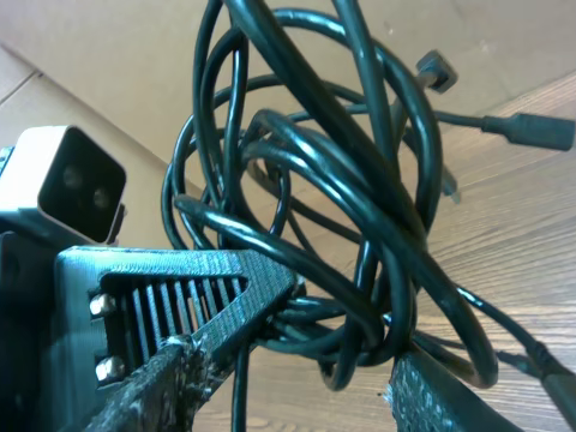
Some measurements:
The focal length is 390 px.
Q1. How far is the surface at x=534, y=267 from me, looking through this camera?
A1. 46cm.

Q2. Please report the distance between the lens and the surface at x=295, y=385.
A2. 64cm.

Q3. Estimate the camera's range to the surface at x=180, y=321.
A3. 13cm.

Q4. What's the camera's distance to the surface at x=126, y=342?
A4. 13cm.

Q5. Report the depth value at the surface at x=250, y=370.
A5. 76cm.

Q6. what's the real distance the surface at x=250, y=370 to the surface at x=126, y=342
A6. 68cm.

